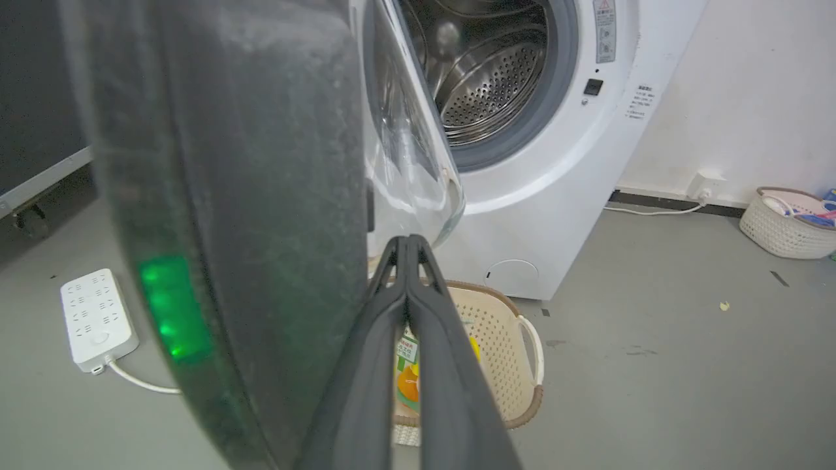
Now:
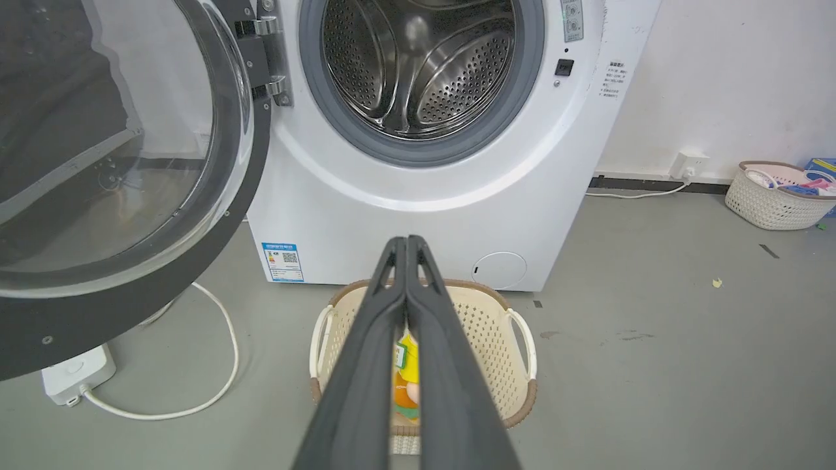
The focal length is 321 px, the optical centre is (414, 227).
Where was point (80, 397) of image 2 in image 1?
[104, 366]
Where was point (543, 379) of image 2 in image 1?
[548, 385]
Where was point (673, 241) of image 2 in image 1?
[683, 261]
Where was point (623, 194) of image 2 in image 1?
[637, 210]
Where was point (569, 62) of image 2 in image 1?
[599, 83]
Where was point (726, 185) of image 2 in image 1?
[742, 209]
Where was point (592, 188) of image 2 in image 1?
[610, 202]
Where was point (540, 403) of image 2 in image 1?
[542, 408]
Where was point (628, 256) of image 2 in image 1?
[638, 273]
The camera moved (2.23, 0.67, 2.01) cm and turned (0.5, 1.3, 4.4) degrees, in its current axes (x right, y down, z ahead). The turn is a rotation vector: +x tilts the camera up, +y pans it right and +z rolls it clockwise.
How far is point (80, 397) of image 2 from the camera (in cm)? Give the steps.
In image 1: (104, 366)
Lens distortion: too large to triangulate
Estimated depth ≈ 51.3 cm
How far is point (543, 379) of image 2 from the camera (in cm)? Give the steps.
In image 1: (548, 385)
Lens distortion: small
Without the rotation = (548, 385) rotated by (-0.5, -1.3, -4.4) degrees = (552, 377)
Parallax in x = 552 - 543 = 9 px, too small to triangulate
Estimated depth ≈ 58.5 cm
